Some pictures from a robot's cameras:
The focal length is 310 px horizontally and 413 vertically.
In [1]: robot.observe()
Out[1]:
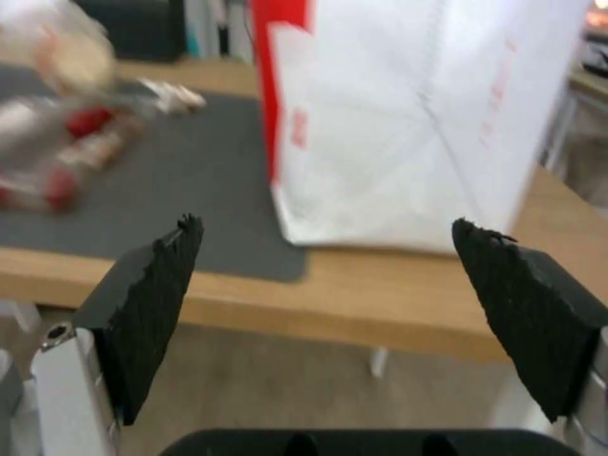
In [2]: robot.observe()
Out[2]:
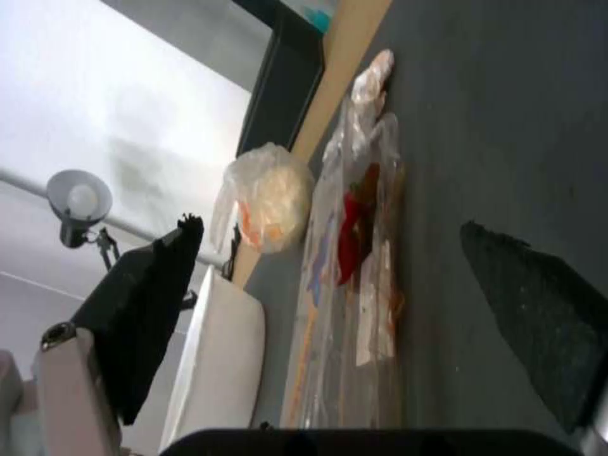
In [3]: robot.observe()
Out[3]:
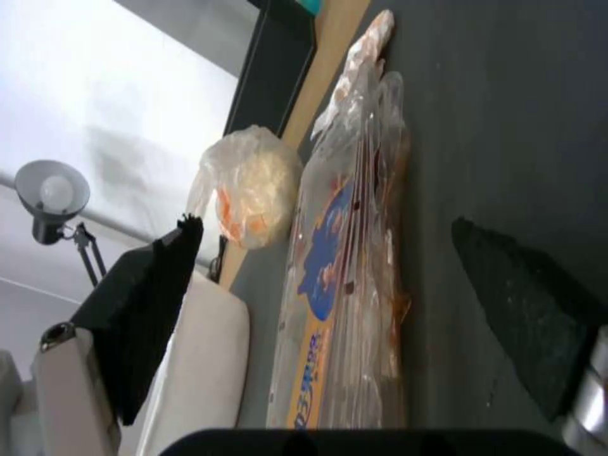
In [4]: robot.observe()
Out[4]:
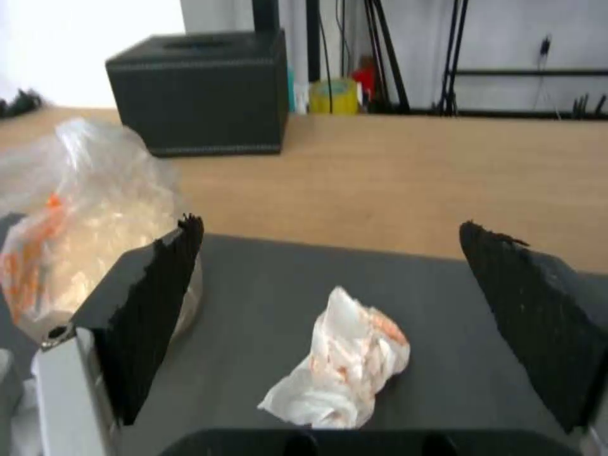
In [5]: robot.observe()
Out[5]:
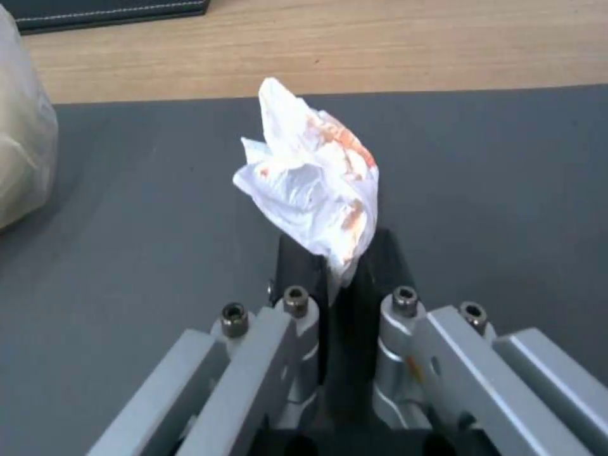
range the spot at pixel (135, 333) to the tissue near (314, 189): 7.1 centimeters.
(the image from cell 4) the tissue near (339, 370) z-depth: 16.2 centimeters.
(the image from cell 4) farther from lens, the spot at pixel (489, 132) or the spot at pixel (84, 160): The spot at pixel (489, 132).
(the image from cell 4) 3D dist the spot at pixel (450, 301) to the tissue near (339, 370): 10.6 centimeters.
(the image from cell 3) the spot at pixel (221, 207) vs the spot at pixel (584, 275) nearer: The spot at pixel (584, 275).
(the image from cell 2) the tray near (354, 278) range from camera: 24.5 centimeters.
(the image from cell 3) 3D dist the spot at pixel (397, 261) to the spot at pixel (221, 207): 21.0 centimeters.
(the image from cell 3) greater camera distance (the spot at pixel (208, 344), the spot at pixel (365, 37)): The spot at pixel (208, 344).
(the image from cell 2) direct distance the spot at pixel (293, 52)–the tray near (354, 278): 37.5 centimeters.
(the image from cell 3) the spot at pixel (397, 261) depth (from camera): 17.7 centimeters.
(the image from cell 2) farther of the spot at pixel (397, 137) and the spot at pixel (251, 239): The spot at pixel (251, 239).
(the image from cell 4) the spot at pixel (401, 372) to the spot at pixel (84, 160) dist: 19.9 centimeters.
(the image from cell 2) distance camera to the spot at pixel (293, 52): 51.7 centimeters.
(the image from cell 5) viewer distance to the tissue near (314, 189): 10.9 centimeters.
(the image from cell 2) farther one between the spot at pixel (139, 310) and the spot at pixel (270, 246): The spot at pixel (270, 246).
